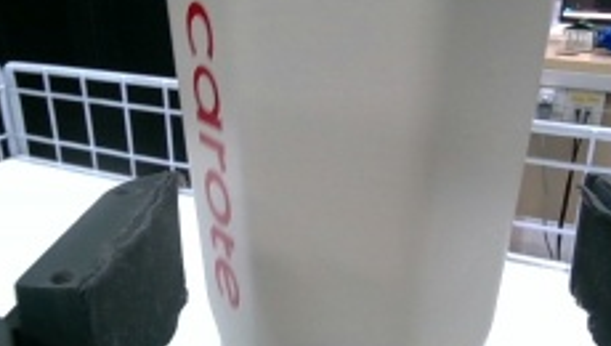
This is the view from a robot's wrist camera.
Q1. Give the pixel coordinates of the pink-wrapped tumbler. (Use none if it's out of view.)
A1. none

Q2. At which pixel can you see the tumbler, and how far away, in centimeters? (Use none if it's out of view.)
A2. (354, 121), 9.9cm

